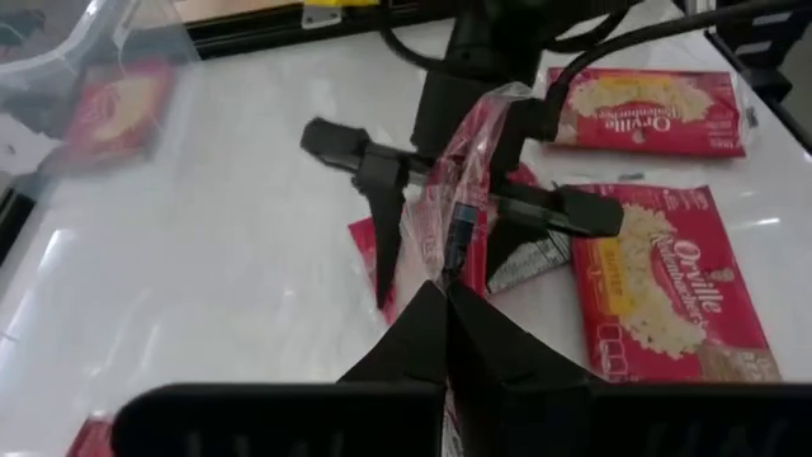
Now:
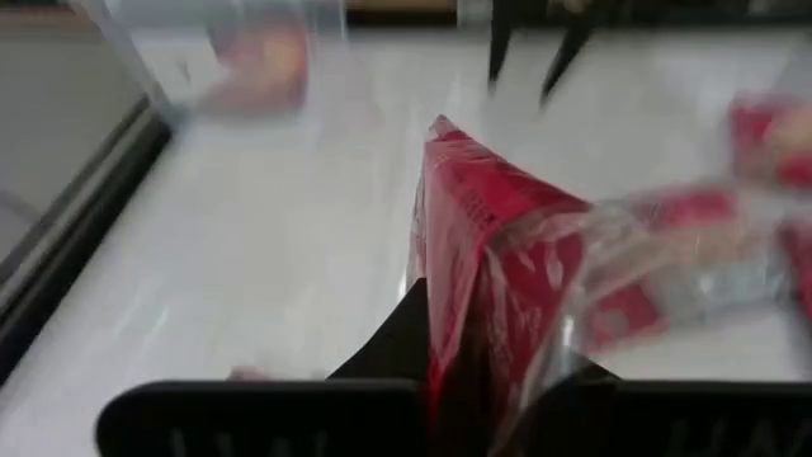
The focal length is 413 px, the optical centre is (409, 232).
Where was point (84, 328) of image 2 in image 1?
out of view
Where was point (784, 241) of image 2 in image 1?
hidden
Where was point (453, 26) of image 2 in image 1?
[300, 35]
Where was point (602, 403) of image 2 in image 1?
on the gripper
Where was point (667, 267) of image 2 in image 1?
hidden
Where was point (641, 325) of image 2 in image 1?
hidden
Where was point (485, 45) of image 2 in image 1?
[329, 51]
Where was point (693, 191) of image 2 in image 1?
hidden
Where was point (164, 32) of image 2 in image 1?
out of view
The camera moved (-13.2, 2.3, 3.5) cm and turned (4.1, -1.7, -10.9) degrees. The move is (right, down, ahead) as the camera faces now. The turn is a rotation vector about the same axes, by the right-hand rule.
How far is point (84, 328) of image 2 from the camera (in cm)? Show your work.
Match in image 1: out of view, so can't triangulate
Depth by eye ≈ 27.0 cm
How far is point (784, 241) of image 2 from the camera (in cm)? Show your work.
Match in image 1: hidden, so can't triangulate
Depth by eye ≈ 28.0 cm
